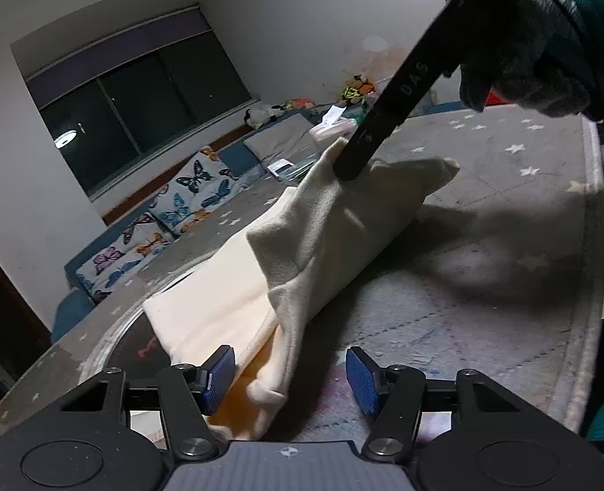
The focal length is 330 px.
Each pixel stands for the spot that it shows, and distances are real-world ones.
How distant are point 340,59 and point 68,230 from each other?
2429 millimetres

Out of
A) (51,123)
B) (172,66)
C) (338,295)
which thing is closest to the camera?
(338,295)

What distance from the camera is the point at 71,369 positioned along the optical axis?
13.80 inches

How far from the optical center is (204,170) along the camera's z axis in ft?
7.01

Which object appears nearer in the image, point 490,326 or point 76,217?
point 490,326

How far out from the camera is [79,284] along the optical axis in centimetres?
165.3

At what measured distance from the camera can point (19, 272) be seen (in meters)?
1.53

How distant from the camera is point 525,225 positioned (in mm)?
193

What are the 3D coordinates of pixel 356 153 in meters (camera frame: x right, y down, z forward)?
(0.034, -0.056, 0.194)

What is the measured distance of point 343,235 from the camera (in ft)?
0.68

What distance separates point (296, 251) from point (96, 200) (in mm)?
2660

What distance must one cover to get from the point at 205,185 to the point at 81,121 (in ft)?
5.02

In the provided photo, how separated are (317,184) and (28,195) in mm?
2274

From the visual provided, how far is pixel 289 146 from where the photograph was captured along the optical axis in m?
2.46

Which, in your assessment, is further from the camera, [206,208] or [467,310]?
[206,208]

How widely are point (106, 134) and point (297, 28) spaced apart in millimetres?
1941

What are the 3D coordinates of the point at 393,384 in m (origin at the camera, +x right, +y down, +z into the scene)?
(0.030, 0.044, 0.096)

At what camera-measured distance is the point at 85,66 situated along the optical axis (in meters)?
2.21

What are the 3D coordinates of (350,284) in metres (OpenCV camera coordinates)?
(0.036, 0.028, 0.234)

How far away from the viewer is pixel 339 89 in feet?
8.57

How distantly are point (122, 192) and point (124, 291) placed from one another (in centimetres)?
222.2

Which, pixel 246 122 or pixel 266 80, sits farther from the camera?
pixel 266 80

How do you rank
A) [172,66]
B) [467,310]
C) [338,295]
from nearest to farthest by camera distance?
[467,310] < [338,295] < [172,66]
